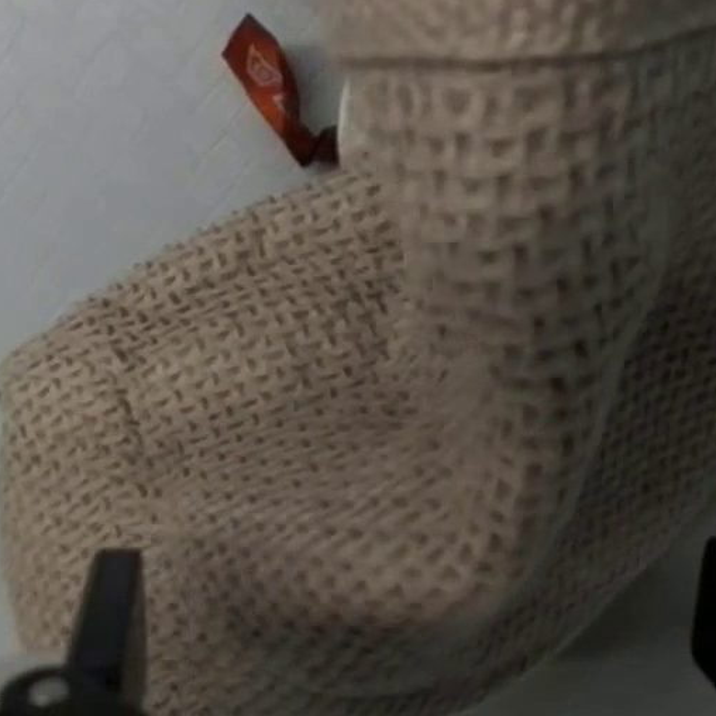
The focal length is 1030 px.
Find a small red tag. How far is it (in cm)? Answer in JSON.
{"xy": [269, 86], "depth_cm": 21.3}
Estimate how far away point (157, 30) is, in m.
0.23
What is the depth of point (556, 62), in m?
0.12
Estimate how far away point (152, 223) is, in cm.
24.2
